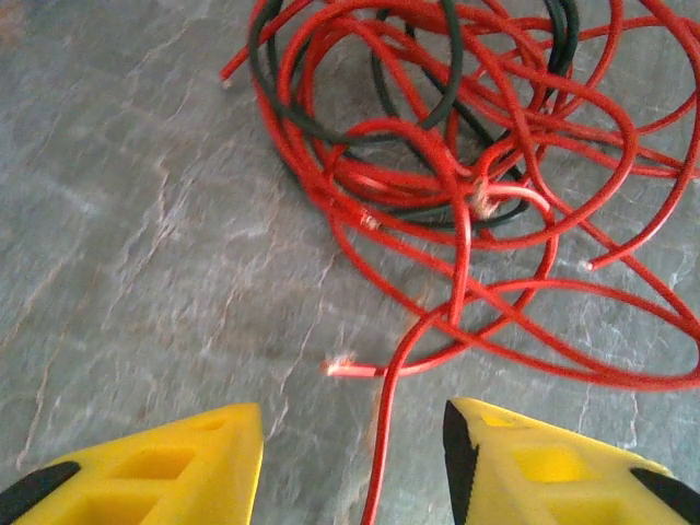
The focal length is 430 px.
Q1. Q: distance between the spot at (289,419) and the spot at (225,69), in cm? A rough figure will do. Leave out the unit.
A1. 12

Q2. Depth to the spot at (289,419), please. I need it in cm. A rough figure will do. Leave out the unit.
A2. 13

Q3. does the spot at (103,69) sit closer to the lens than the spot at (111,429) does
A3. no

Q4. is the spot at (416,499) behind the spot at (294,86) depth-wise
A4. no

Q5. Range to the spot at (225,69), in cm? A rough figure will do. Leave out the unit.
A5. 15

Q6. Can you tell how far the spot at (53,54) is from the camera, in cm? A rough figure will do. Leave out the unit.
A6. 14

